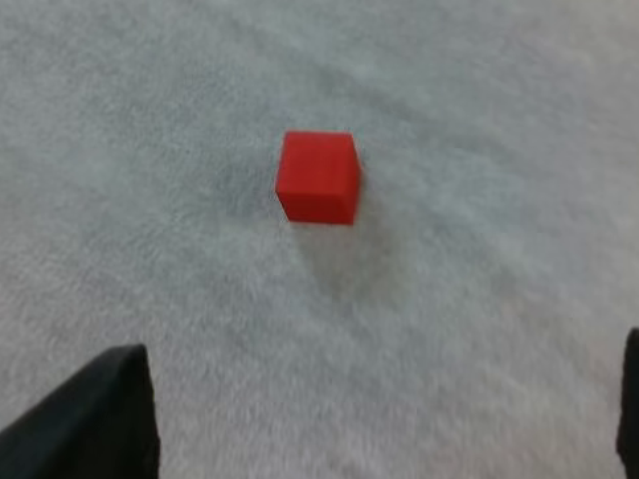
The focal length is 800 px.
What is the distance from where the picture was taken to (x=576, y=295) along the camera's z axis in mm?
432

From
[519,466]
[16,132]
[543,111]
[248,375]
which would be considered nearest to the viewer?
[519,466]

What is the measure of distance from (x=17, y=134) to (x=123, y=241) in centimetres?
12.1

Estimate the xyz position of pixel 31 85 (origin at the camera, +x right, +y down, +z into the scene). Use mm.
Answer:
(-199, -107, 565)

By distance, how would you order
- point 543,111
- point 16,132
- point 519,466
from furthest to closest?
point 16,132, point 543,111, point 519,466

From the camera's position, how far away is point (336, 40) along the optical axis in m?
0.54

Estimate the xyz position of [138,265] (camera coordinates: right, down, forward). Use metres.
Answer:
(-0.108, 0.015, 0.484)

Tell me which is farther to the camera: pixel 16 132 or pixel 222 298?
pixel 16 132

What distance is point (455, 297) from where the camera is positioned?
0.44 m

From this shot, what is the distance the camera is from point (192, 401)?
43.8 centimetres

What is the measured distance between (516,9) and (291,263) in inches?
9.03

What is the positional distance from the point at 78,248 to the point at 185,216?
0.07 meters

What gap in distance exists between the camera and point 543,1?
528 mm

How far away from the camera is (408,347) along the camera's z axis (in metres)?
0.43

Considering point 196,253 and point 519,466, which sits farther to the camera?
point 196,253

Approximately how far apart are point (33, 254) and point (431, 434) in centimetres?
26.3

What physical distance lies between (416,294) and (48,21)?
1.133ft

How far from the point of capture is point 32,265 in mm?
495

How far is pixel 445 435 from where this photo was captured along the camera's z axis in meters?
0.41

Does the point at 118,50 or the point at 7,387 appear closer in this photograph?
the point at 7,387

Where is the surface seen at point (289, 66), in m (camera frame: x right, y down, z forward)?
(-0.020, -0.115, 0.537)

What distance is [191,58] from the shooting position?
1.817ft

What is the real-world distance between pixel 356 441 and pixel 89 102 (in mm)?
295
